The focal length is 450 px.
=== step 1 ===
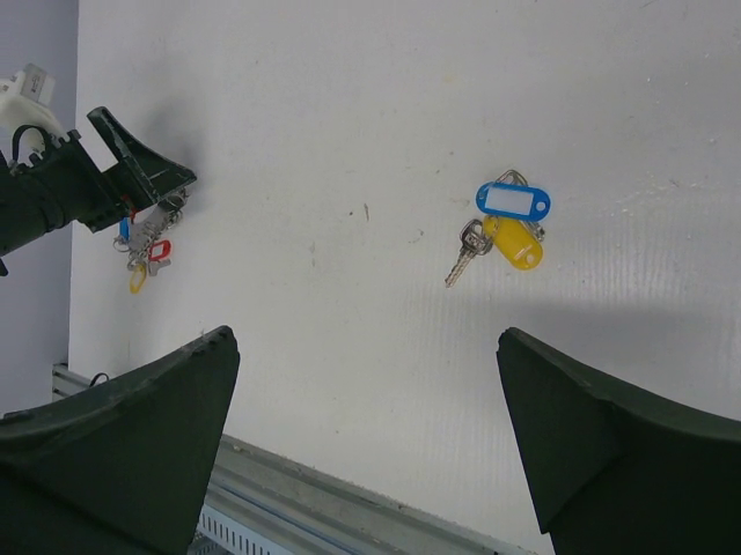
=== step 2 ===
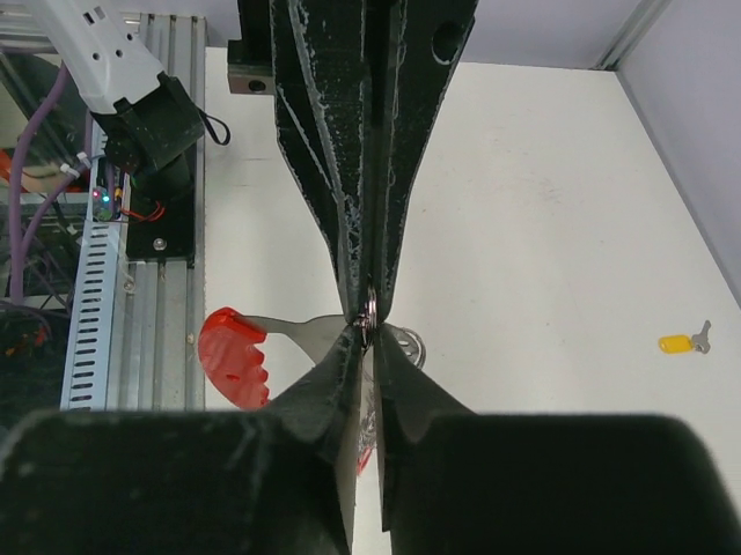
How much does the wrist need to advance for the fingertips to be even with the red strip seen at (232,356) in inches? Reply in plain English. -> About 0.4 in, forward only.
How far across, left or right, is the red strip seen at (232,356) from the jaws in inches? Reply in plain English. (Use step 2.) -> I'd say 2.2 in to the left.
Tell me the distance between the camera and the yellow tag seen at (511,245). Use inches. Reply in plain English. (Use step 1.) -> 11.8 in or so.
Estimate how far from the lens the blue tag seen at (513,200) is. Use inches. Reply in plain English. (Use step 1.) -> 11.7 in from the camera.
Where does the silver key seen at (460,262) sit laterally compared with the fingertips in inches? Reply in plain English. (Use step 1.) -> Probably 2.5 in to the right.
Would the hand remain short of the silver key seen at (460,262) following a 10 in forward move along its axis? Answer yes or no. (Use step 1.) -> No
